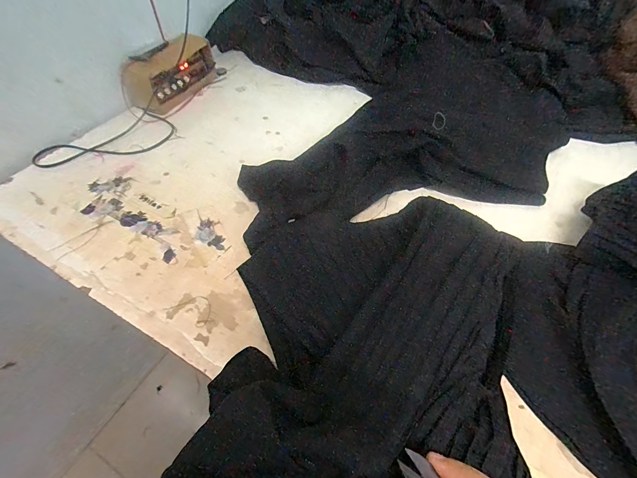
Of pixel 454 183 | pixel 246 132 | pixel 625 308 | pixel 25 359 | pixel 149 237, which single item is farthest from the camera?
pixel 25 359

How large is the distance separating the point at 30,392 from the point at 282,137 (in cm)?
81.1

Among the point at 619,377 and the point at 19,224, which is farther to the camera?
the point at 19,224

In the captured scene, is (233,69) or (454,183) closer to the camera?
(454,183)

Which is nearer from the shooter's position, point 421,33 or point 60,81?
point 60,81

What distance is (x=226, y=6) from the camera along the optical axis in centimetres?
72.1

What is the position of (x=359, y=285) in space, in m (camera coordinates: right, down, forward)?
(0.049, 0.056, 0.366)

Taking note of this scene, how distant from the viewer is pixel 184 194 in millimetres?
489

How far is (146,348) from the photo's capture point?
94.3 cm

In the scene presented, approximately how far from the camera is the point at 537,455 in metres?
0.281

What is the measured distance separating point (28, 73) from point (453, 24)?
745mm

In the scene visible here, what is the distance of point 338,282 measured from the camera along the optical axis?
1.211ft

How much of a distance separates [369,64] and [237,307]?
0.560 metres

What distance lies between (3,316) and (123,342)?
29.7 cm

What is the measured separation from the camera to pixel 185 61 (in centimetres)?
62.9

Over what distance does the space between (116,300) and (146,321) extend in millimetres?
53

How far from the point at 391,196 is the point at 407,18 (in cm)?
42.2

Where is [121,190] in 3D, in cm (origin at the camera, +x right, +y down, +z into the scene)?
(-31.6, -7.8, 49.2)

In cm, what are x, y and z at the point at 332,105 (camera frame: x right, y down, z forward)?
(2.8, -27.4, 62.8)

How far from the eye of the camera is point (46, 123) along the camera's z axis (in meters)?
0.550

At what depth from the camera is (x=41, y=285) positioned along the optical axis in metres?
0.659

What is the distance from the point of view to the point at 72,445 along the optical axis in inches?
33.90

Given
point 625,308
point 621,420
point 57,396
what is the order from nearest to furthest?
point 621,420
point 625,308
point 57,396
